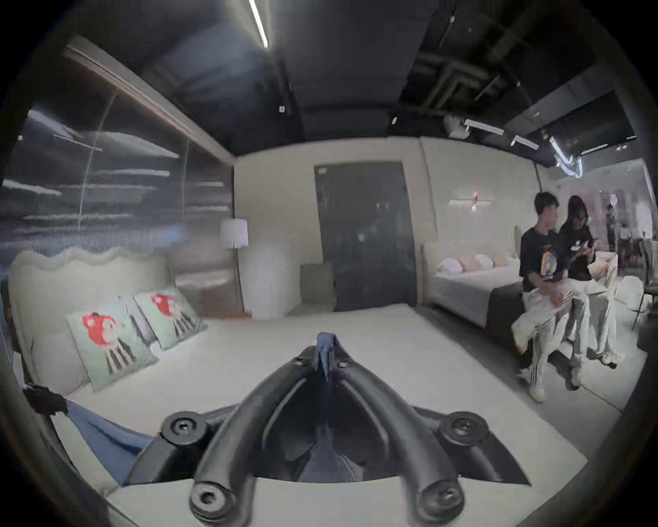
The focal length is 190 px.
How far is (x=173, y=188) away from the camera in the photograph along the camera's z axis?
4.958ft

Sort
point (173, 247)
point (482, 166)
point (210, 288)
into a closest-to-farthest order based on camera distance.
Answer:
point (173, 247), point (210, 288), point (482, 166)

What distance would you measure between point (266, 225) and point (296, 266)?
799mm

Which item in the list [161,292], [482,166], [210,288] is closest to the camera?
[161,292]

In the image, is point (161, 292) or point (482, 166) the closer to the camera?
point (161, 292)

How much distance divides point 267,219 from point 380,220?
175.1cm

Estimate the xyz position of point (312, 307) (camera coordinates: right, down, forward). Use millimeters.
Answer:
(-159, 420, 1855)

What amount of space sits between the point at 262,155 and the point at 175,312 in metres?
2.830

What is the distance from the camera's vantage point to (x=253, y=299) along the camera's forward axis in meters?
2.948

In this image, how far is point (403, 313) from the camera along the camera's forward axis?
116.2 cm

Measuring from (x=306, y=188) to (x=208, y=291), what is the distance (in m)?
2.027

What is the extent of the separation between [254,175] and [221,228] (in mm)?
1280

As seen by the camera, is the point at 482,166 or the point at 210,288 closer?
the point at 210,288

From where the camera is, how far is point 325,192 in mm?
2844

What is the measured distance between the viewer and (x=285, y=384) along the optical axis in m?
0.070

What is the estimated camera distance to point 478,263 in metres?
2.236

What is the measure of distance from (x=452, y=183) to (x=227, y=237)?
11.612 feet

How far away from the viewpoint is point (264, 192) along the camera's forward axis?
2.863 meters

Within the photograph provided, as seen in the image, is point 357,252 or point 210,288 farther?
point 357,252

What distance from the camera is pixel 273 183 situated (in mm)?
2851

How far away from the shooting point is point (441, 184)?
2.743 metres

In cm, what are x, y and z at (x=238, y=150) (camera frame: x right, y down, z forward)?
(-163.5, -205.2, 286.7)

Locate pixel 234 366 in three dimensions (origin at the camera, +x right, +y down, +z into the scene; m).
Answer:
(-0.400, 0.432, 0.690)
